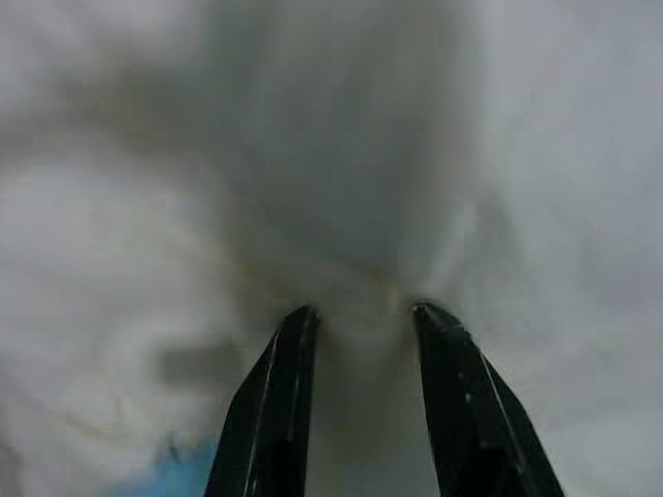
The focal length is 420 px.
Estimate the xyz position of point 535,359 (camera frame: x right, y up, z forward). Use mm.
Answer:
(49, -28, 102)

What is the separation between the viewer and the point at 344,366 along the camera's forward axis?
4.16 inches

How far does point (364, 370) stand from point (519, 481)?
0.152ft

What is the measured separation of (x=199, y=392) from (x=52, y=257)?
0.05 metres

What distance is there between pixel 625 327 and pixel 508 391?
0.128 ft

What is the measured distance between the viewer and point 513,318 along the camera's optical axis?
100 millimetres

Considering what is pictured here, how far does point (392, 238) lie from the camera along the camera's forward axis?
3.87 inches

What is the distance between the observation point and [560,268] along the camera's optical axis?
97 millimetres

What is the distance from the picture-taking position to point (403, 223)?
96mm

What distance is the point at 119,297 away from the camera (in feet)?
0.35

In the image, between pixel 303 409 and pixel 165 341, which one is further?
pixel 165 341

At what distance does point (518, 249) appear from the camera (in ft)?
0.32

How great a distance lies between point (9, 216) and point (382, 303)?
0.287 ft

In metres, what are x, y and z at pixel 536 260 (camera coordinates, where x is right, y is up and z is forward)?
(0.046, -0.003, 0.097)

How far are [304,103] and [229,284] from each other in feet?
0.15

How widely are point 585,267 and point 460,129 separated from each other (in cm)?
4.3

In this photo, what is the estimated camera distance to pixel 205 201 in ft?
0.32

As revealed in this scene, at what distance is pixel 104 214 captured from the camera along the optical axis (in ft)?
0.32

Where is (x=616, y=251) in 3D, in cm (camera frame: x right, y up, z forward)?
(6.1, -0.1, 9.0)
